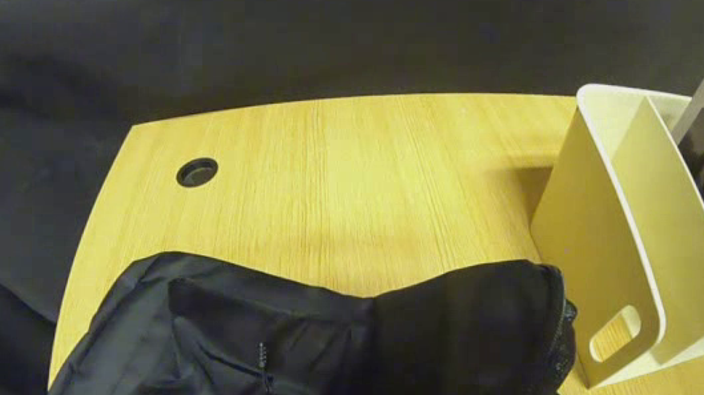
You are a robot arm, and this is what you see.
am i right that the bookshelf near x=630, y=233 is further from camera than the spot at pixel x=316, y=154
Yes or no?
no
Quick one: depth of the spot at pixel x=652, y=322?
24.1 cm
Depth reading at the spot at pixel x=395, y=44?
55.5 cm
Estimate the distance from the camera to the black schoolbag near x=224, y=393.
28.5 cm
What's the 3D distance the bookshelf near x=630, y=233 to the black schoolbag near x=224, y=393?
34.2 cm
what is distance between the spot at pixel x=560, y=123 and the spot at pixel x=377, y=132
29.1 cm
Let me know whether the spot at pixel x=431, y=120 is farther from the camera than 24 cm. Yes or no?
yes
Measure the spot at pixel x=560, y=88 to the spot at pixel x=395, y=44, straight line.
29.2 cm
